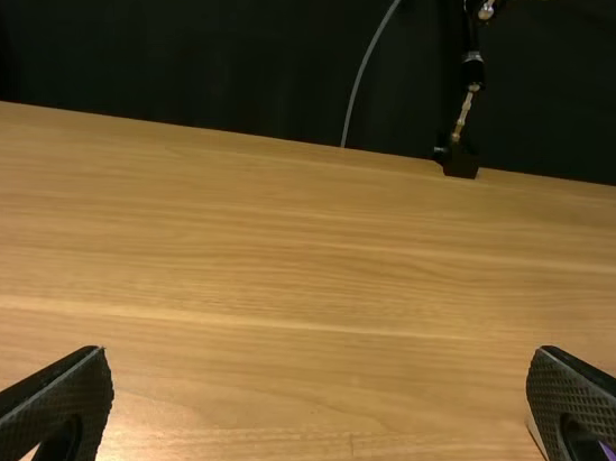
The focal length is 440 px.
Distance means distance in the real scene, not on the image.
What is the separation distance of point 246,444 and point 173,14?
1.875 ft

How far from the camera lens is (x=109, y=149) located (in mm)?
496

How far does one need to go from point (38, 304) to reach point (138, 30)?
1.513 ft

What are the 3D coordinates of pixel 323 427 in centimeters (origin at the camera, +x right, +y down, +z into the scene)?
(0.9, 11.3, 25.2)

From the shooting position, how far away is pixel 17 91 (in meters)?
0.651

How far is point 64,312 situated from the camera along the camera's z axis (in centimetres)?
29.1

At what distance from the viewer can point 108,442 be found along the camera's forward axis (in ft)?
0.739

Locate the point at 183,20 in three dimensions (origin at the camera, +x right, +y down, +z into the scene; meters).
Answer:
(-0.173, -0.293, 0.605)

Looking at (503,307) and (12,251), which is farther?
(503,307)

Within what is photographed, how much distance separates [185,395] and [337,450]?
0.300ft

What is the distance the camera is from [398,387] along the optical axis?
285 millimetres

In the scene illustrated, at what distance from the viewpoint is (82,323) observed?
0.286 m

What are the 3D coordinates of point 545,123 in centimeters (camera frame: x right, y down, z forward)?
(39.3, -17.6, 71.4)

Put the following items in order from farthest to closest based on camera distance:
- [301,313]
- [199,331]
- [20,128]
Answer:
1. [20,128]
2. [301,313]
3. [199,331]

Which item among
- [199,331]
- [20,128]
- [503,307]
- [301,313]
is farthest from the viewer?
[20,128]

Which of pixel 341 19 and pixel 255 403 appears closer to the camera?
pixel 255 403

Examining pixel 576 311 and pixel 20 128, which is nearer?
pixel 576 311

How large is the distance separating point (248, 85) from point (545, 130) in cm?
49.2

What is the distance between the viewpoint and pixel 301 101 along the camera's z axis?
668 mm

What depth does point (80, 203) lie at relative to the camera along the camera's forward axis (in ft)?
1.309

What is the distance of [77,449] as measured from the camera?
70mm

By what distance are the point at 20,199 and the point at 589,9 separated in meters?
0.767

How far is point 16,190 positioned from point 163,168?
138 millimetres
